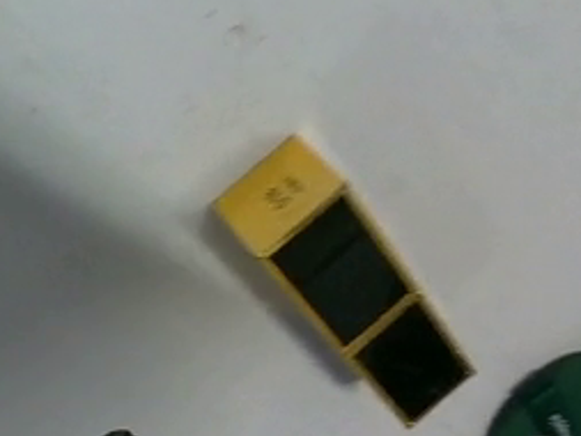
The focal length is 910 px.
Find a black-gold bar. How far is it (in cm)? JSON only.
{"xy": [292, 212], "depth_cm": 17.2}
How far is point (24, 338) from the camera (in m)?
0.180
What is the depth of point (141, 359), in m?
0.198
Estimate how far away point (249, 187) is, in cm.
18.1
